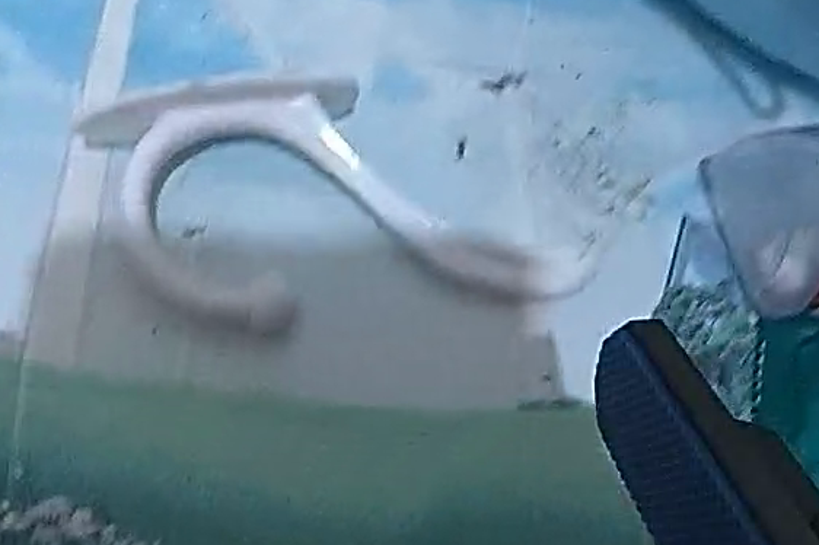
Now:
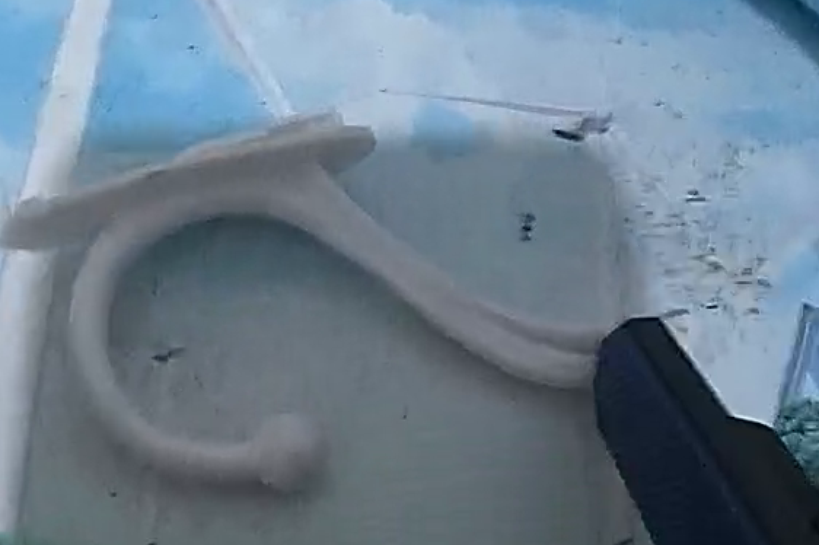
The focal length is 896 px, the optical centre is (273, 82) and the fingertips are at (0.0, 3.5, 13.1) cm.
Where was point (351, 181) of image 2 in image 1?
[329, 113]
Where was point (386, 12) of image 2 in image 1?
out of view
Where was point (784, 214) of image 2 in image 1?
[667, 149]
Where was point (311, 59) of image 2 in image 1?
[295, 28]
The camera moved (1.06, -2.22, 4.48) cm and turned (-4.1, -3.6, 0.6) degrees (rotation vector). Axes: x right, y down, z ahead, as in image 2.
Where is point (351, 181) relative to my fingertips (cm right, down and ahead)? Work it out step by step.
Same point in image 1: (329, 113)
Lens distortion: small
With the camera's turn undone = (329, 113) rotated by (4.1, 3.6, -0.6) degrees = (386, 48)
Disparity in y = 48 - 181 = -133 px
Pixels from centre = 48 - 82 = -34 px
Depth = (focal length · move down - pixels from centre · move ahead) / disparity = (896 · (-2.22) - (-34) · 4.48) / (-133) = (-1989.12 - (-152.32)) / (-133) = -1836.8 / (-133) = 13.8 cm
Right of the camera = (x - centre x) · depth / focal length = (351 - 273) · 13.8 / 896 = 1.2 cm
Down from the camera = (y - centre y) · depth / focal length = (181 - 82) · 13.8 / 896 = 1.5 cm
Offset = (right, down, depth) - fingertips = (1.2, 1.5, 13.8) - (0.0, 3.5, 13.1) = (1.2, -2.0, 0.7) cm
Is that point where the fingertips would close? maybe
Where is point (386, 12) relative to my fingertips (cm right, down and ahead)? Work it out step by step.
Same point in image 1: out of view, so can't triangulate
Estimated depth ≈ 15.7 cm
Right of the camera = (x - centre x) · depth / focal length = (386 - 273) · 15.7 / 896 = 2.0 cm
Down from the camera = (y - centre y) · depth / focal length = (12 - 82) · 15.7 / 896 = -1.2 cm
Offset = (right, down, depth) - fingertips = (2.0, -1.2, 15.7) - (0.0, 3.5, 13.1) = (2.0, -4.7, 2.6) cm
Is that point where the fingertips would close? no
